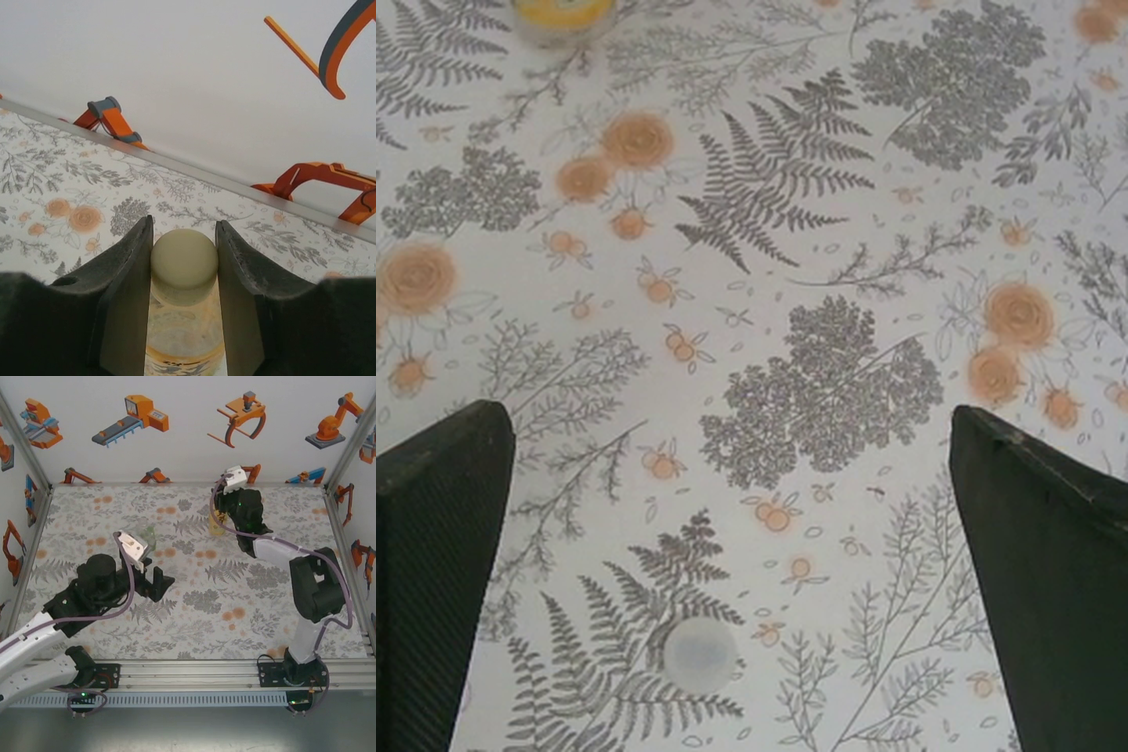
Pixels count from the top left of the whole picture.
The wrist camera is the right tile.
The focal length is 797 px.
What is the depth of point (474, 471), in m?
0.128
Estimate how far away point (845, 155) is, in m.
0.473
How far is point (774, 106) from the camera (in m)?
0.484
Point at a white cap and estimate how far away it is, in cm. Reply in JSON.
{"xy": [701, 653], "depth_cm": 35.2}
